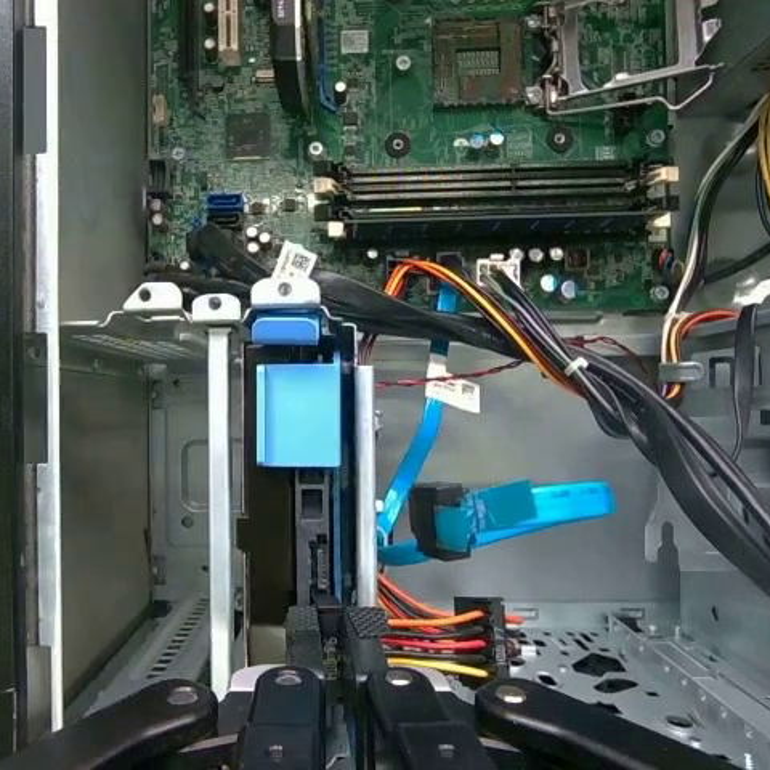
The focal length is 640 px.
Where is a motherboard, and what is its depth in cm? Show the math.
Location: (368, 132)
Opposite edges: (150, 151), (670, 156)
Size in the image = √((670 − 150)² + (156 − 151)²) = 520 px
Physical size ≈ 24.3 cm
Distance = focal length × physical size / size in the image = 640 × 24.3 / 520 = 29.9 cm
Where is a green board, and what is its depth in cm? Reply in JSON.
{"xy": [368, 32], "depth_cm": 30.4}
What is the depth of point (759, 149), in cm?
27.0
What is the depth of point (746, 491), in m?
0.199
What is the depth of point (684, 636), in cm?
28.8
